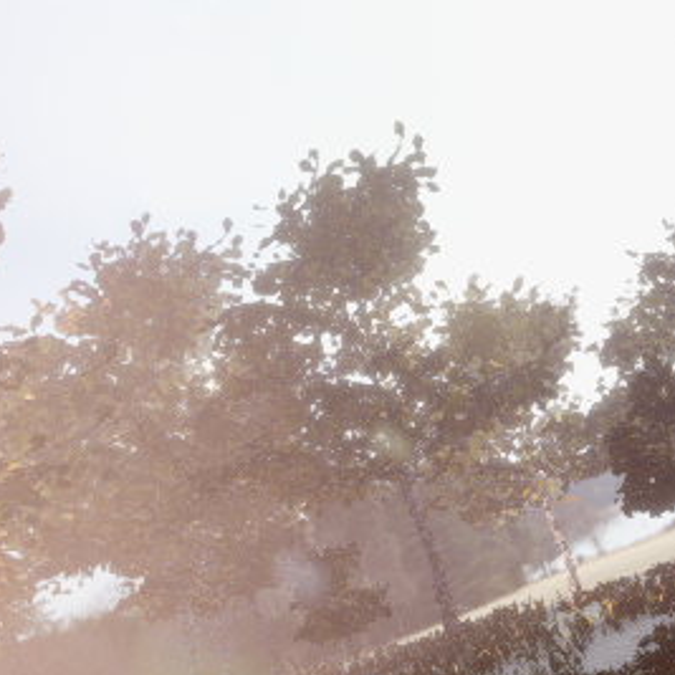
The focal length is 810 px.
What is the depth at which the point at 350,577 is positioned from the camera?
47087mm

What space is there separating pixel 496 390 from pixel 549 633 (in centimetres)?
1526

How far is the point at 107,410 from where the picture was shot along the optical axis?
4087 centimetres

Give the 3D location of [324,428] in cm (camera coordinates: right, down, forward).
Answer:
(-64, 493, 4028)

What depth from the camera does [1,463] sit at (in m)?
37.8

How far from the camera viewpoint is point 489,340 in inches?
1611

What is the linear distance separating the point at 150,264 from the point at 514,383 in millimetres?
31692

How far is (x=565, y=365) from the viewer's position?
56.2m

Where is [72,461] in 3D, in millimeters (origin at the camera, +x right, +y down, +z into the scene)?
(-13922, 6877, 42140)

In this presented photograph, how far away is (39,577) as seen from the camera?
56.1 metres

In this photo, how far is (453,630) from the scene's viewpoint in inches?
1669

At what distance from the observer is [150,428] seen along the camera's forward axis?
5009 cm

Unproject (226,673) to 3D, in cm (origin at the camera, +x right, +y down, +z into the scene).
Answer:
(-866, 2624, 5865)

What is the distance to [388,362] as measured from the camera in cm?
3728
